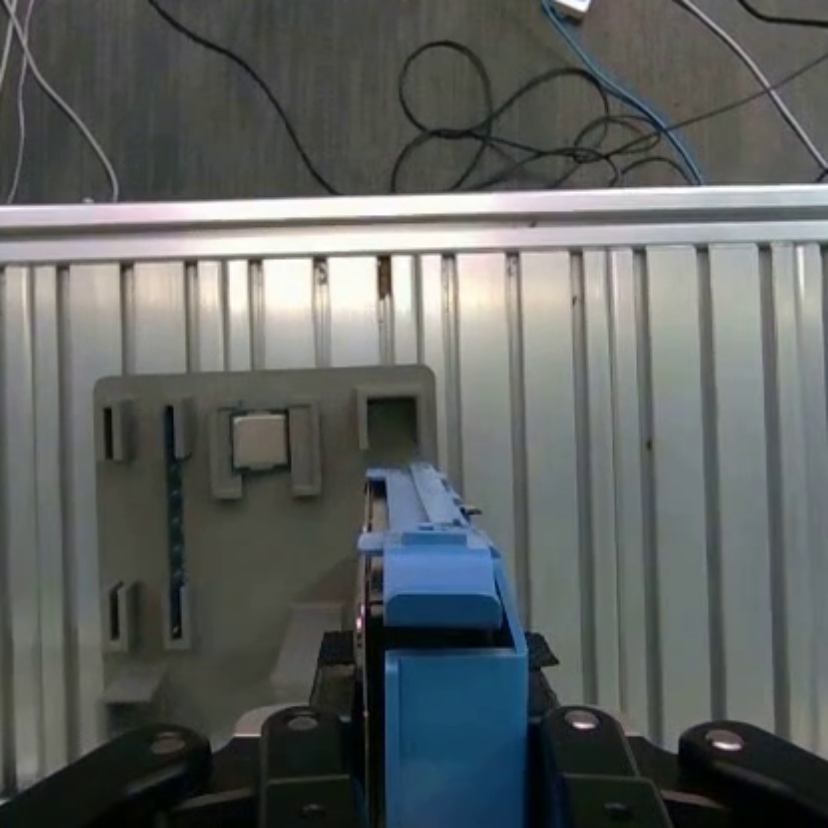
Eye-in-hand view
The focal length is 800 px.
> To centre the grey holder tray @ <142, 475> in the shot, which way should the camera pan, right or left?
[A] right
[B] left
[B] left
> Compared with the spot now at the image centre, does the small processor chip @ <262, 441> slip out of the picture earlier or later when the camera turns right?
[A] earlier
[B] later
[A] earlier
